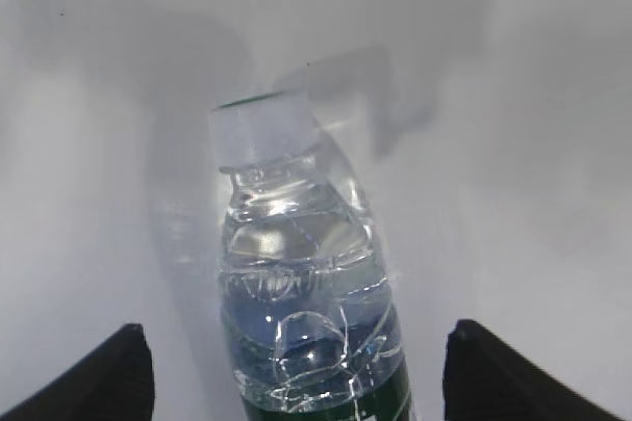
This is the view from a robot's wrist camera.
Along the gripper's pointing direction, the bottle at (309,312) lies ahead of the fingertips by 1.3 in.
